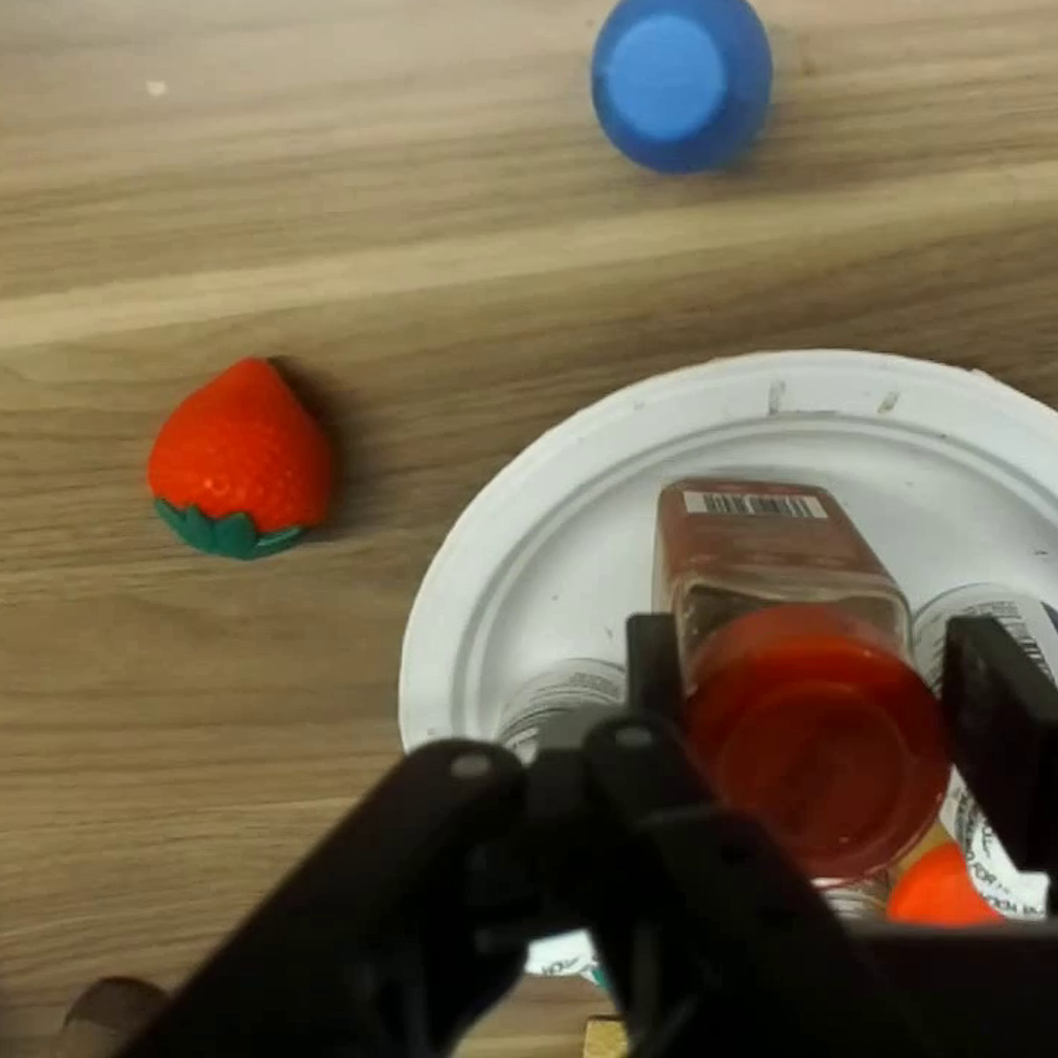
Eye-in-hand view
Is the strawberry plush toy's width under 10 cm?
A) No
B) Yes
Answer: B
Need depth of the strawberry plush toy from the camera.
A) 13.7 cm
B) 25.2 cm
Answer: B
